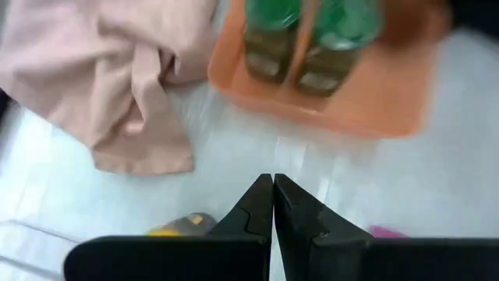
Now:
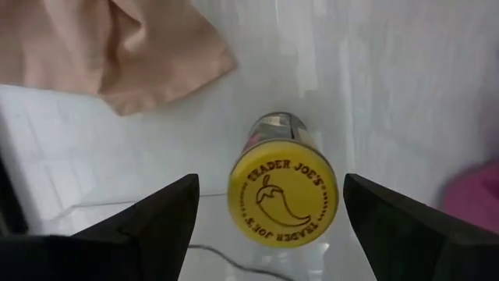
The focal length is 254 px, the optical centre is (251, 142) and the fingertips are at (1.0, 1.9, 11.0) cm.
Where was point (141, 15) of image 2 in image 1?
[146, 116]
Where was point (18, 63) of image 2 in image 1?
[52, 103]
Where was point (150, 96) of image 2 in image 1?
[124, 164]
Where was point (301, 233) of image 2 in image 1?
out of view
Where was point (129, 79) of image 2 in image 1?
[117, 147]
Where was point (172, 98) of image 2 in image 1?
[139, 172]
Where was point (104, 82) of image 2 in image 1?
[100, 143]
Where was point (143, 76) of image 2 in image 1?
[128, 149]
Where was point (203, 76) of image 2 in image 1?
[167, 166]
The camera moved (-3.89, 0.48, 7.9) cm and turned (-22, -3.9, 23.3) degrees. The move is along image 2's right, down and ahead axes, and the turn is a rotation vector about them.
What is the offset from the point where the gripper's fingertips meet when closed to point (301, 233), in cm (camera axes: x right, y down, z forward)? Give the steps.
Match in image 1: out of view, so can't triangulate
Depth by eye ≈ 11.7 cm
Right of the camera = (x - centre x) · depth / focal length = (301 - 251) · 11.7 / 254 = 2.3 cm
Down from the camera = (y - centre y) · depth / focal length = (233 - 142) · 11.7 / 254 = 4.2 cm
Offset = (right, down, depth) - fingertips = (2.3, 4.2, 11.7) - (1.0, 1.9, 11.0) = (1.3, 2.3, 0.7) cm
Between the fingers? no
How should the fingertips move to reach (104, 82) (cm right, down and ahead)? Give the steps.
Match in image 1: (100, 143)
Lens distortion: small
Without the rotation = (100, 143) rotated by (22, 3.9, -23.3) degrees = (111, 104)
Shift in y = 104 - 82 = 22 px
Pixels from centre = 104 - 142 = -38 px
Depth = (focal length · move down - pixels from centre · move ahead) / shift = (254 · 0.48 - (-38) · 7.9) / 22 = (121.92 - (-300.2)) / 22 = 422.12 / 22 = 19.2 cm
Right of the camera = (x - centre x) · depth / focal length = (104 - 251) · 19.2 / 254 = -11.1 cm
Down from the camera = (y - centre y) · depth / focal length = (82 - 142) · 19.2 / 254 = -4.5 cm
Offset = (right, down, depth) - fingertips = (-11.1, -4.5, 19.2) - (1.0, 1.9, 11.0) = (-12.1, -6.4, 8.2) cm
Between the fingers? no
